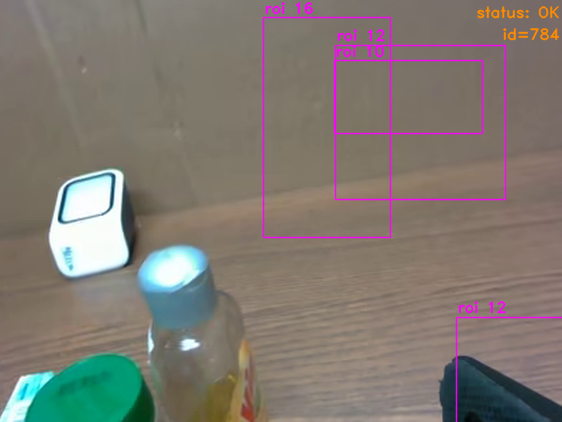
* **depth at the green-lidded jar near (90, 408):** 22.6 centimetres.
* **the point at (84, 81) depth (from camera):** 57.5 centimetres.
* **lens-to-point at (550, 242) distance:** 43.2 centimetres.
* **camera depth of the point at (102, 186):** 55.3 centimetres.
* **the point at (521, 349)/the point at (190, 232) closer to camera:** The point at (521, 349).
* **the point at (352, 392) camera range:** 31.4 centimetres.
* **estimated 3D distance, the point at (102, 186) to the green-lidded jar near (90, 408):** 37.7 centimetres.
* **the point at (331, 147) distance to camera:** 61.1 centimetres.
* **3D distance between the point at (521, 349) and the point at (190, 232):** 38.6 centimetres.
